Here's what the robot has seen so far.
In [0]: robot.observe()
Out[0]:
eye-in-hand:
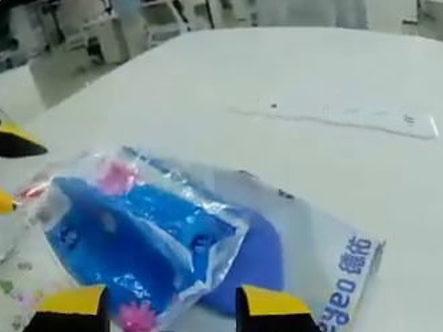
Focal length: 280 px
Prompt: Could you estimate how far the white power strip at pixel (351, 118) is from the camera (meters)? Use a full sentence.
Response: From where the picture was taken, the white power strip at pixel (351, 118) is about 0.345 metres away.

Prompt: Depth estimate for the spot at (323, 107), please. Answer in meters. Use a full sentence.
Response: From the viewpoint of this photo, the spot at (323, 107) is 0.376 metres away.

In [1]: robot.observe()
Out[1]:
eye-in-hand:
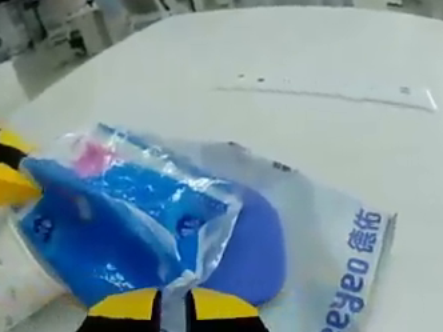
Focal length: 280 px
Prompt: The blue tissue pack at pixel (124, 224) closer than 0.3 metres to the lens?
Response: Yes.

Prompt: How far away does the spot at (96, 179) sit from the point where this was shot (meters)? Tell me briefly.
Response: The spot at (96, 179) sits 0.159 metres from the camera.

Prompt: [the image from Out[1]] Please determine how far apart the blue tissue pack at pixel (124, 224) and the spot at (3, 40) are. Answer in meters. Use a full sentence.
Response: The straight-line distance between the blue tissue pack at pixel (124, 224) and the spot at (3, 40) is 5.576 metres.

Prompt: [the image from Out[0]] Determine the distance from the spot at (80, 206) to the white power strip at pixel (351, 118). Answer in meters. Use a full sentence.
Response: The vector from the spot at (80, 206) to the white power strip at pixel (351, 118) has a length of 0.332 metres.

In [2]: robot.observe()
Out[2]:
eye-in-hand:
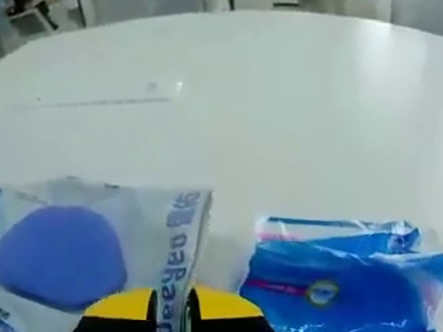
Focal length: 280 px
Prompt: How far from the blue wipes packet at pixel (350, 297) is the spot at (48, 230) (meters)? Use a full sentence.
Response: A string stretched from the spot at (48, 230) to the blue wipes packet at pixel (350, 297) would measure 0.203 metres.

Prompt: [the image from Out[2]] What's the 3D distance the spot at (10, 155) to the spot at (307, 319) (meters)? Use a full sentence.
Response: As the crow flies, the spot at (10, 155) to the spot at (307, 319) is 0.343 metres.

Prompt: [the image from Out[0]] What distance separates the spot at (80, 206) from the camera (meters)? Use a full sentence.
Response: The camera's distance to the spot at (80, 206) comes out to 0.192 metres.

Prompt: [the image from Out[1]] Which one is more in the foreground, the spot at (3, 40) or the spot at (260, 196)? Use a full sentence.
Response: Measured from the camera, the closer of the spot at (3, 40) and the spot at (260, 196) is the spot at (260, 196).

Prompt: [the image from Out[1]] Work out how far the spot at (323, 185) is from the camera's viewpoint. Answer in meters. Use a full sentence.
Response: By my estimate, the spot at (323, 185) is 0.167 metres from the camera.

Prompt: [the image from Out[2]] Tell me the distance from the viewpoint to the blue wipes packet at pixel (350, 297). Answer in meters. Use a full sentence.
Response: The camera is separated from the blue wipes packet at pixel (350, 297) by 0.133 metres.

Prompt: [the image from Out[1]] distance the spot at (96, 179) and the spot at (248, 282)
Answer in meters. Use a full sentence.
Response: distance from the spot at (96, 179) to the spot at (248, 282) is roughly 0.107 metres

